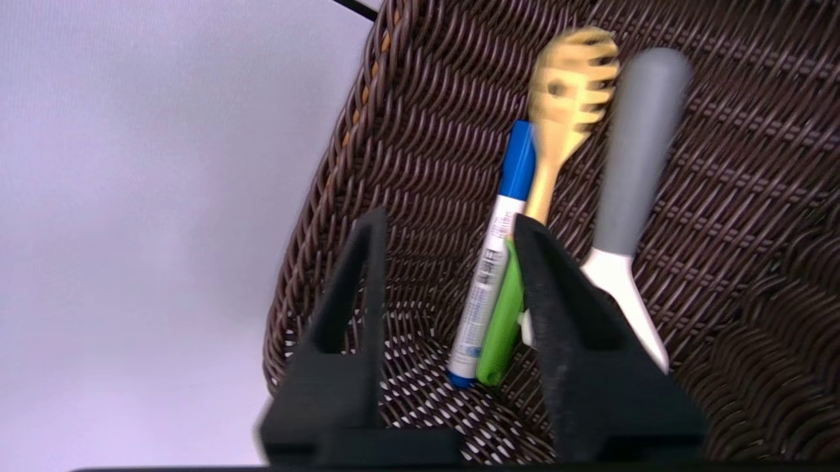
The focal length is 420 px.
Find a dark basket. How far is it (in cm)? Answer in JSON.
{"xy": [736, 267], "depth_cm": 17.4}
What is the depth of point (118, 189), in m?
0.144
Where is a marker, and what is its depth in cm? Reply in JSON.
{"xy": [517, 168], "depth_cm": 22.0}
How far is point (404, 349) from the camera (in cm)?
25.5
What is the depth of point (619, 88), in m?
0.190
